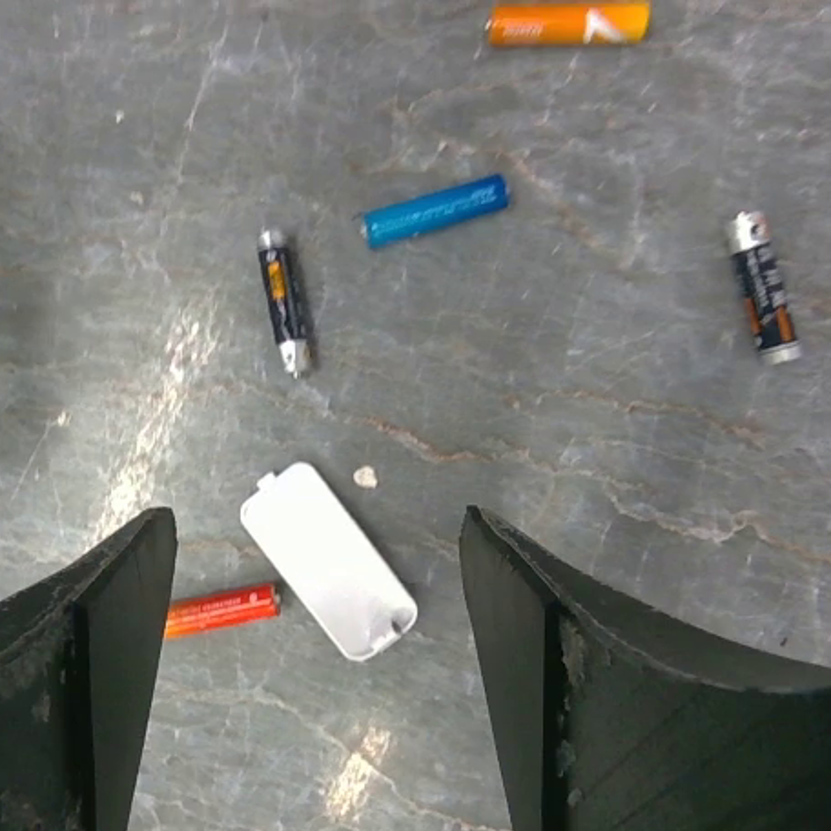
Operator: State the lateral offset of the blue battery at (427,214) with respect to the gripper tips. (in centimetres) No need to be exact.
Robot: 3 right
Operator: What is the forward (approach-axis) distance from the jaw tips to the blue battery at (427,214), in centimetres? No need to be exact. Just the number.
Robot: 10
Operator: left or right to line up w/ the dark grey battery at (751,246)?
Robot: right
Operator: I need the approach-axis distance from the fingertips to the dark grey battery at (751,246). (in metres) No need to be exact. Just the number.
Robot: 0.08
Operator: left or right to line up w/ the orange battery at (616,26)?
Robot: right
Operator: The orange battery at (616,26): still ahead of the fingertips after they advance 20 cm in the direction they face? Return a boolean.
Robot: False
